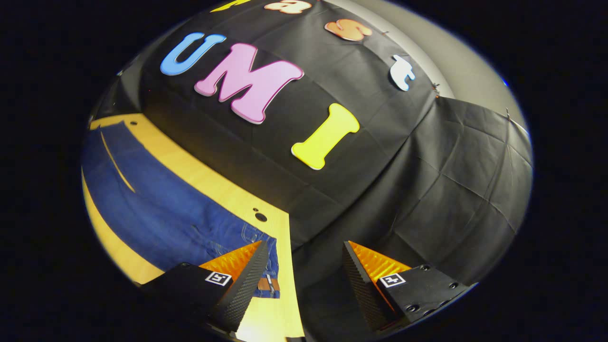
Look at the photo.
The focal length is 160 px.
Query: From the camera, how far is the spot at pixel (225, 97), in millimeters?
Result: 440 mm.
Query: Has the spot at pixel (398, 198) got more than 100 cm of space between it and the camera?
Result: No.
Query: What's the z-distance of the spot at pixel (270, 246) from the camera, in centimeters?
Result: 45.4 cm.
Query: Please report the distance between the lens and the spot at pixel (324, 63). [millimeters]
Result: 430 mm.
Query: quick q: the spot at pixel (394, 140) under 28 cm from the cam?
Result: No.
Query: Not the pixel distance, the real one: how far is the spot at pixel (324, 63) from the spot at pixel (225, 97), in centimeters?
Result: 40.0 cm.
